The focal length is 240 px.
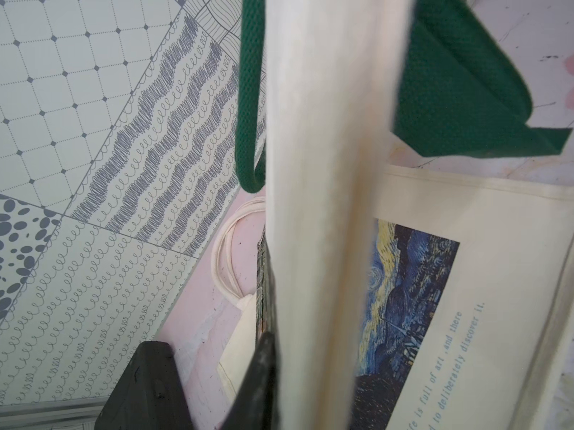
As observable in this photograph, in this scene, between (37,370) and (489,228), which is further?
(37,370)

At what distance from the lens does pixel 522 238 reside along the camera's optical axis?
221 millimetres

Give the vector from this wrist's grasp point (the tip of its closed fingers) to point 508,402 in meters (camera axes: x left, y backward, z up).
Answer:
(-0.173, -0.096, -0.089)

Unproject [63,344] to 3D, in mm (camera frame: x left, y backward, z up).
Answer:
(462, -505, -252)

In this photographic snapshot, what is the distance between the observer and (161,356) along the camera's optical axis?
1.569 feet

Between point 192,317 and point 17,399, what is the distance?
0.372 meters

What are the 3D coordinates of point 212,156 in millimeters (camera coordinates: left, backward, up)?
(170, -548, 126)

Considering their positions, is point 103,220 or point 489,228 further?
point 103,220

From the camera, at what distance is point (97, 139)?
422mm

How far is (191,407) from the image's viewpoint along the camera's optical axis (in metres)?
0.421

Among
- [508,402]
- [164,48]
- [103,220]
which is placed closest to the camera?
[508,402]

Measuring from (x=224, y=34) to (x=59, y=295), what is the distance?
22.82 inches

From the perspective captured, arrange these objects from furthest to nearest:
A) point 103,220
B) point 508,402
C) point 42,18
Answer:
1. point 103,220
2. point 42,18
3. point 508,402

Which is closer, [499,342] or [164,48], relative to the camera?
[499,342]

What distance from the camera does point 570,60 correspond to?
0.803ft

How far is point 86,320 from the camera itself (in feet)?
1.689

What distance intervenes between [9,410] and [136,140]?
0.555m

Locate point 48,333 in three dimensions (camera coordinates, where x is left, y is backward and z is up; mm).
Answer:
(471, -482, -218)

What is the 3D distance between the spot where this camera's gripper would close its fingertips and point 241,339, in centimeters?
34.3

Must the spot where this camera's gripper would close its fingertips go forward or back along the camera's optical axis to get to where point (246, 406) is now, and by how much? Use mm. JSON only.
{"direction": "back", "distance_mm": 34}

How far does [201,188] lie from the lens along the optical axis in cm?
55.8

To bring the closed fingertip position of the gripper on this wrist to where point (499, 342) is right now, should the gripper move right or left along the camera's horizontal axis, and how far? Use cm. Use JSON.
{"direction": "right", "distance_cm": 18.0}

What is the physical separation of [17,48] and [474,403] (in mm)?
665

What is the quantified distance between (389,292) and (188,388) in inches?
15.64

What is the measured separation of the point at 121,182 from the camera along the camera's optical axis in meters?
0.464

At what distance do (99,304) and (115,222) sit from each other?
178 millimetres

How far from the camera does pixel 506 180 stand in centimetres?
24.4
